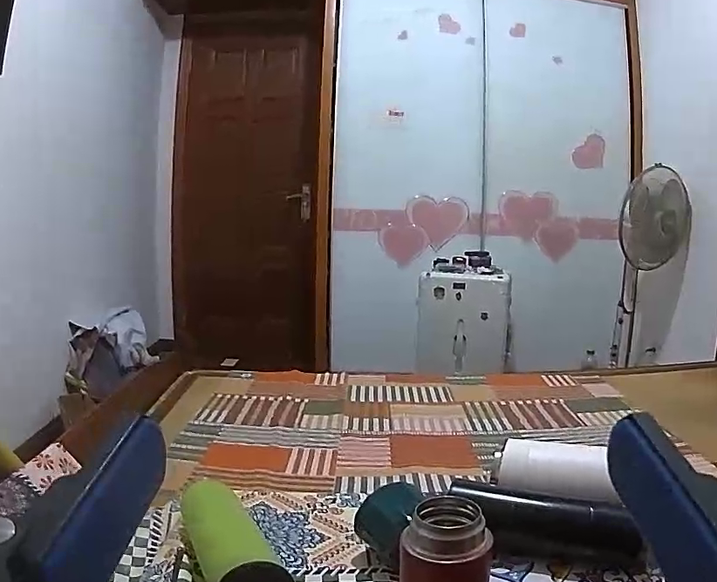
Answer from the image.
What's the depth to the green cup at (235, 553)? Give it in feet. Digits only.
1.2
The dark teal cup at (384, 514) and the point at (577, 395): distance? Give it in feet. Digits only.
3.9
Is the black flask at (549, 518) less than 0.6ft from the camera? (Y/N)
N
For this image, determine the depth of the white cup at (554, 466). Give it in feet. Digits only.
1.6
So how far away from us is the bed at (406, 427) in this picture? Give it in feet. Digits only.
4.1
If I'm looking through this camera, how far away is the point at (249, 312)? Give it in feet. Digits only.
10.1
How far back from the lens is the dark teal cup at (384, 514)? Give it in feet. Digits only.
1.5
